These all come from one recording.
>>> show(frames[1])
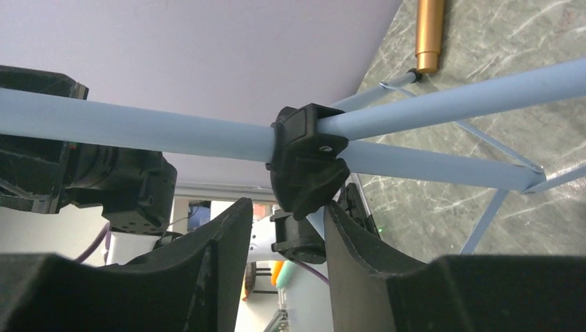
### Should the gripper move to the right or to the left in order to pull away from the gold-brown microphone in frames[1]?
left

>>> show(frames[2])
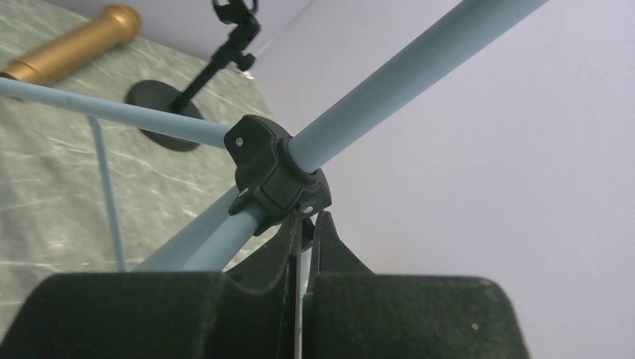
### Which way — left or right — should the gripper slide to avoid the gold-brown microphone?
right

